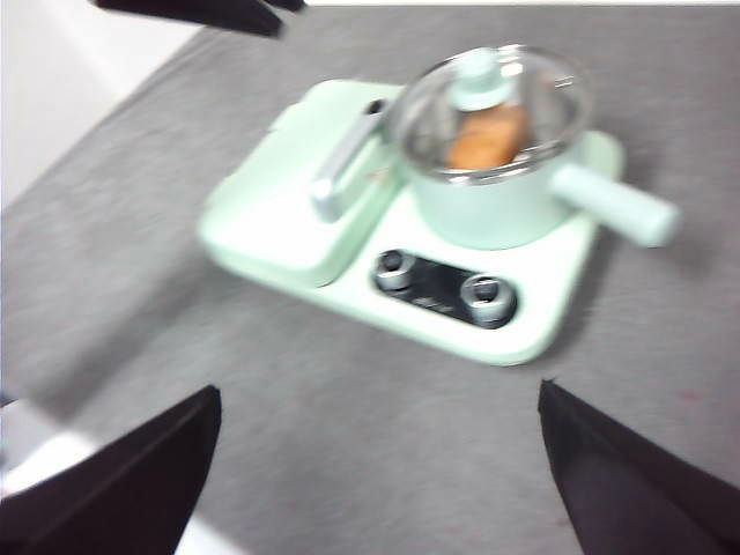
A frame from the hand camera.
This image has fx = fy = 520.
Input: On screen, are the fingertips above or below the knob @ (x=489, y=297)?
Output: below
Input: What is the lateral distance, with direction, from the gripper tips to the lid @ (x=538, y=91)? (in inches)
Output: right 5 in
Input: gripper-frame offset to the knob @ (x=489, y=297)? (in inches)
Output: right 3 in, down 3 in and forward 10 in
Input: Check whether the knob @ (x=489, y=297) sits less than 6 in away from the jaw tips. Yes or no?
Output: no
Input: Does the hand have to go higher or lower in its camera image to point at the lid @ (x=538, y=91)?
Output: up
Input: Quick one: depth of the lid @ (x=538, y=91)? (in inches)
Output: 16 in
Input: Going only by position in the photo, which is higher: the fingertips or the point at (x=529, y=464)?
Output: the fingertips
